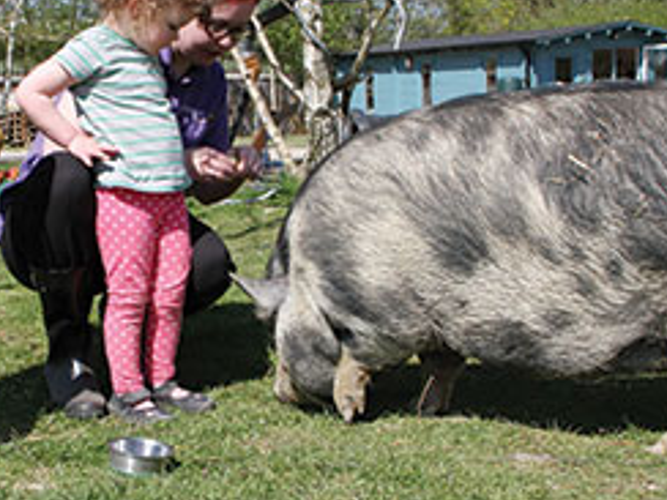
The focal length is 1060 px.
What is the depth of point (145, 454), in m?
3.366
